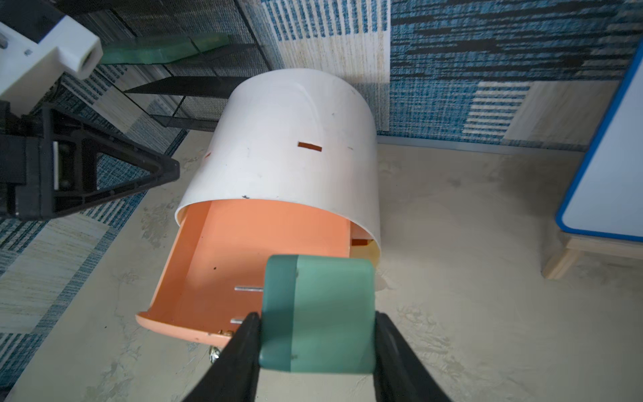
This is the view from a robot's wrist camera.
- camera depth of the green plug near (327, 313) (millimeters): 80
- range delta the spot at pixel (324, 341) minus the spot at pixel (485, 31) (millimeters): -236
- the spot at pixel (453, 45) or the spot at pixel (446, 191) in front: spot at pixel (453, 45)
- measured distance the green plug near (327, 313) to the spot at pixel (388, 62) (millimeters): 427
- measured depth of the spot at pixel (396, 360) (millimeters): 66
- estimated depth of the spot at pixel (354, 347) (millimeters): 78
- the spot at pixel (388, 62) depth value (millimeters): 395
